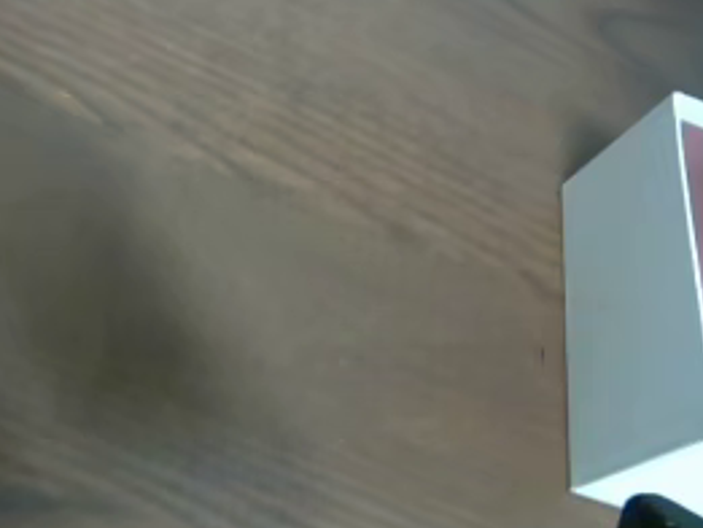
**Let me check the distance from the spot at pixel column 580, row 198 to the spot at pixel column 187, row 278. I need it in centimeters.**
24 centimeters

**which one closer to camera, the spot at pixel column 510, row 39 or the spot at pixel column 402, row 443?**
the spot at pixel column 402, row 443

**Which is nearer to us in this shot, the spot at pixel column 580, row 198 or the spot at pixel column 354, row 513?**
the spot at pixel column 354, row 513

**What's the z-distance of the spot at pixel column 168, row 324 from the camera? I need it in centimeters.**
40 centimeters

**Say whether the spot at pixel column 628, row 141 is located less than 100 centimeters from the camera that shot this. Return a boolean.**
true

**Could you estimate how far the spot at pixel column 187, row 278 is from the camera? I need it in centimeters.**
41 centimeters

